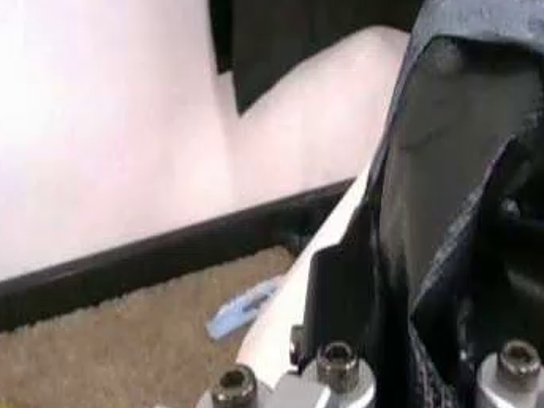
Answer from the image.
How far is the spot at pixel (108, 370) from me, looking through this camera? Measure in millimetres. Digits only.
499
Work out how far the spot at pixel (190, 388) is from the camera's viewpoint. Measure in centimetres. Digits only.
49.6
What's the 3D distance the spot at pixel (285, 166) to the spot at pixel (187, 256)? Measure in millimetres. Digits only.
123
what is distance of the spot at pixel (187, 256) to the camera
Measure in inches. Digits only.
21.5
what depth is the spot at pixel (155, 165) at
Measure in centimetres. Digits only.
47.2
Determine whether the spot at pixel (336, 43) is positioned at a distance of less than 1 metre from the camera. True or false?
true
